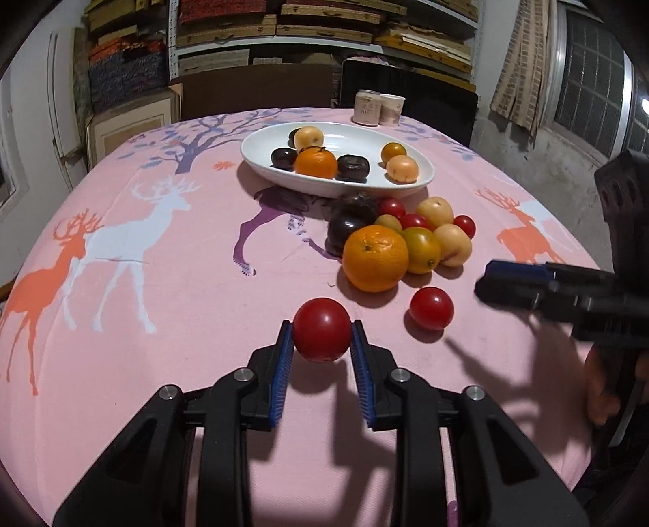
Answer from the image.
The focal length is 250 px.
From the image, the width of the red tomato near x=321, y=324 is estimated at 2.6cm.
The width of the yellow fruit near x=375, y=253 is 4.5cm.
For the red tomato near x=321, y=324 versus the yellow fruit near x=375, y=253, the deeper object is the yellow fruit.
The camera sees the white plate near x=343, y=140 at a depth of 38.4cm.
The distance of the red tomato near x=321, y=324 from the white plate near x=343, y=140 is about 37.0cm.
